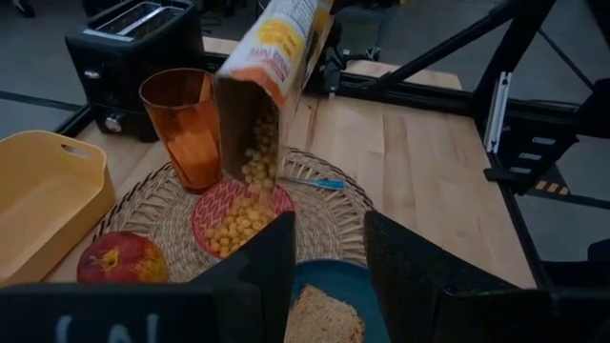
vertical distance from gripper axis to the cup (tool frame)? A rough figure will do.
Up 16 mm.
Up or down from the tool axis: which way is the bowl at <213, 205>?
Down.
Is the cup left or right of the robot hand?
Left.
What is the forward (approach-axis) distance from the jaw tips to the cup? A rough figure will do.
Approx. 313 mm.
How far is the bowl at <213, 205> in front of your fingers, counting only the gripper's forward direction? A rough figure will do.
Approx. 241 mm.
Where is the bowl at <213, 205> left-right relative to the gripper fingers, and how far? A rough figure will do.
Left 125 mm.
